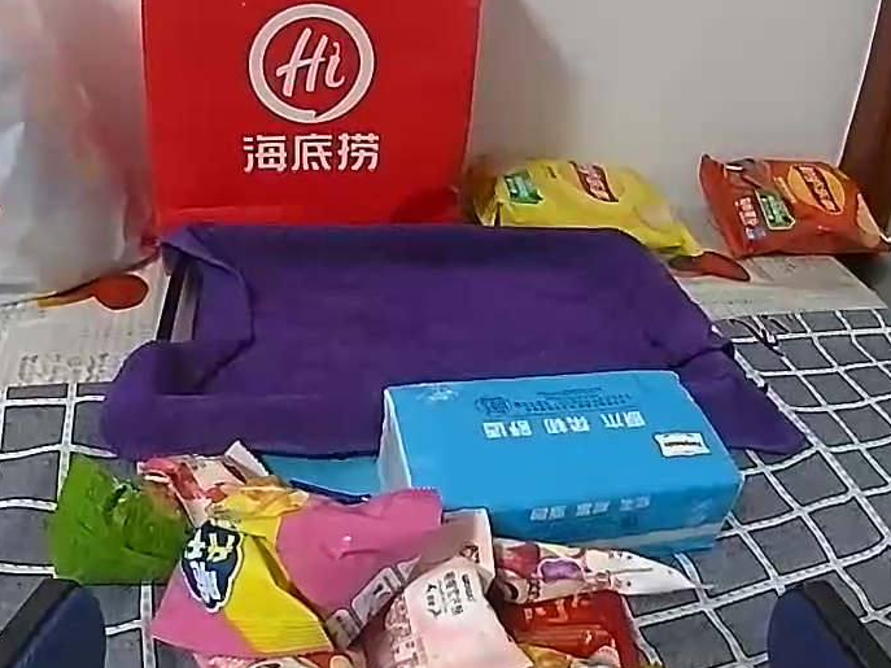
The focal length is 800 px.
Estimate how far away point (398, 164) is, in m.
0.56
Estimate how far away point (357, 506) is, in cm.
28.8
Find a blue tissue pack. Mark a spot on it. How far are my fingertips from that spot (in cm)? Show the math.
Where the fingertips would meet: at (433, 566), depth ≈ 13.1 cm
Blue tissue pack: at (558, 458), depth ≈ 34.5 cm
Forward = object depth - fingertip depth = 34.5 - 13.1 = 21.4 cm
Right of the fingertips ≈ 5.4 cm
Down from the fingertips ≈ 0.9 cm
Straight-line distance = √(forward² + right² + down²) = √(21.4² + 5.4² + 0.9²) = 22.1 cm
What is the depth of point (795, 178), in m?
0.70
